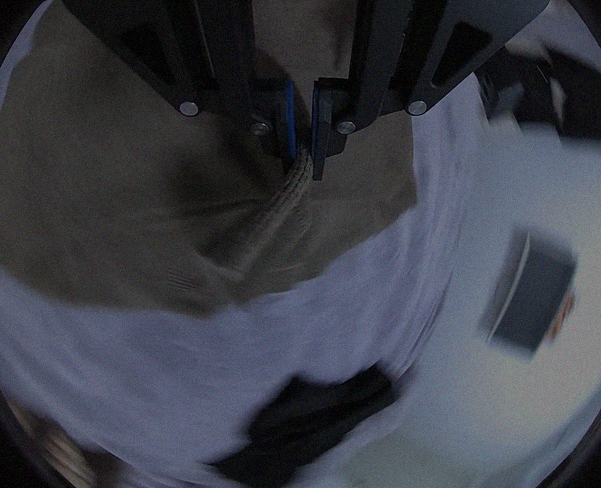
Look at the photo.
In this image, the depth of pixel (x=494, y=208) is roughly 1.08 m.
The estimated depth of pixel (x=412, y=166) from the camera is 0.30 m.
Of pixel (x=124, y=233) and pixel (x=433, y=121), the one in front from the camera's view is pixel (x=124, y=233).
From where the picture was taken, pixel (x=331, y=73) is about 0.19 m away.
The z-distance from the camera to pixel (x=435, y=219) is 0.42 m.
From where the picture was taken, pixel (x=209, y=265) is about 0.17 m away.
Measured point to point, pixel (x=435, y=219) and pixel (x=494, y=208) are 1.13 m apart.
